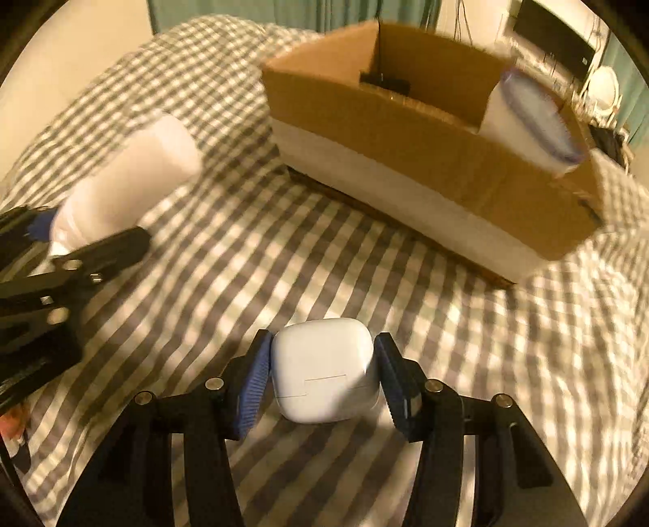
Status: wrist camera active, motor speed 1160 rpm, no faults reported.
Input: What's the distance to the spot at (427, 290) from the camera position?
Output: I'd say 15.5 centimetres.
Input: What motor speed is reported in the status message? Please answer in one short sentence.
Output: The reported motor speed is 1160 rpm.
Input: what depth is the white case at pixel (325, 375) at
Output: It's roughly 9.5 centimetres from the lens.
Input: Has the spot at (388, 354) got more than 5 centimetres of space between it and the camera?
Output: yep
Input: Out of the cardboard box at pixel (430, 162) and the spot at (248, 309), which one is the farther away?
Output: The spot at (248, 309) is farther.
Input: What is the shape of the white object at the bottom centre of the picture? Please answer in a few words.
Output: A rounded square
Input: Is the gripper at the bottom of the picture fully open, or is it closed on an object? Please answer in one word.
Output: Closed
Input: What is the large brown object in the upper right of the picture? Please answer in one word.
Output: Box
